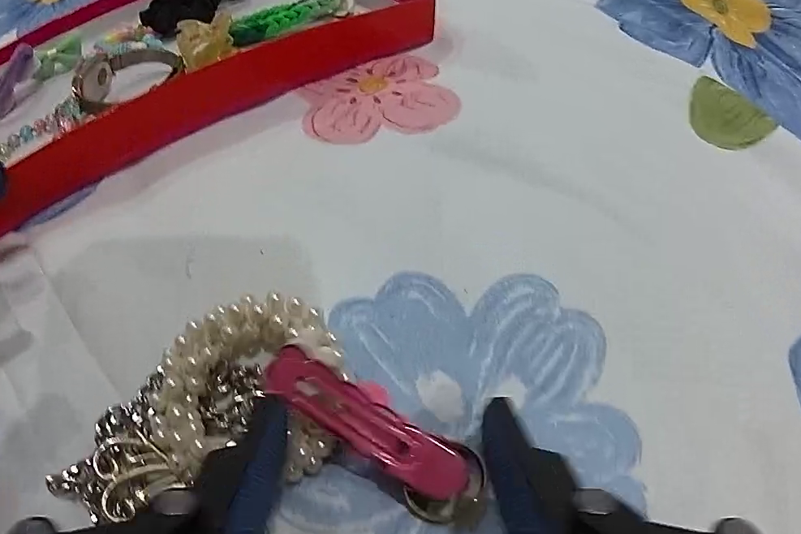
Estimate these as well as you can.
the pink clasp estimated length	0.060 m
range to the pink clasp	0.119 m
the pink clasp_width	0.013 m
